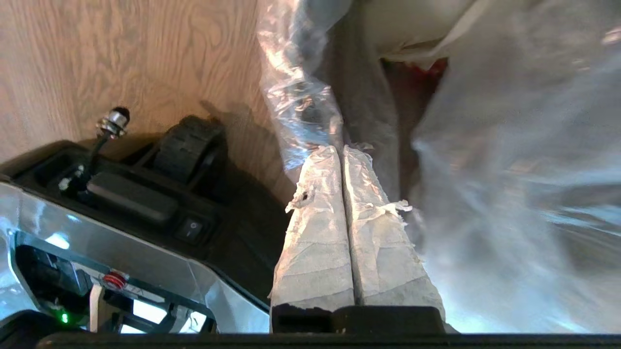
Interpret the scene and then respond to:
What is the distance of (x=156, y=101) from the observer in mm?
510

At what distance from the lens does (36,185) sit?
1.064ft

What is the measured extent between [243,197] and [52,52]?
388mm

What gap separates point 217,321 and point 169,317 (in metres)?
0.201

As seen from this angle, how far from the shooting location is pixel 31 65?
20.89 inches

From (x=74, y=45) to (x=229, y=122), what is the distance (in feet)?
0.863

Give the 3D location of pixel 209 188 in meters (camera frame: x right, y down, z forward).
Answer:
(-0.153, 0.018, 0.471)

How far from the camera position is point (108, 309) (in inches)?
21.69

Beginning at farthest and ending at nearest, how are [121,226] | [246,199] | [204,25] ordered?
[246,199], [204,25], [121,226]

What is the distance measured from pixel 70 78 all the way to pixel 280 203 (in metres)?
0.418

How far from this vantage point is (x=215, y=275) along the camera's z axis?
0.335m

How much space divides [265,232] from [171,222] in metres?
0.132

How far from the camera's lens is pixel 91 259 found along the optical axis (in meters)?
0.380

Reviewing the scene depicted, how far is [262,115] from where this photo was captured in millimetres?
476

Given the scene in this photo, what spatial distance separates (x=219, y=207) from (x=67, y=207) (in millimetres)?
154

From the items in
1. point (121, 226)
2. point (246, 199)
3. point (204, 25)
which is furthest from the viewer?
point (246, 199)

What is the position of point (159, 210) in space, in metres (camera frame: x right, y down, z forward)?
(-0.168, 0.037, 0.346)

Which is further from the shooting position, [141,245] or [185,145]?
[185,145]

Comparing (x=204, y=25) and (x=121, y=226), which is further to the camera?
(x=204, y=25)

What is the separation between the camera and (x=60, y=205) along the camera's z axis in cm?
32.2

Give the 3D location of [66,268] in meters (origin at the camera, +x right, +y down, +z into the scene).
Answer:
(-0.411, 0.154, 0.522)

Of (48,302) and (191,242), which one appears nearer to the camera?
(191,242)

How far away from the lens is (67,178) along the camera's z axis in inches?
13.81
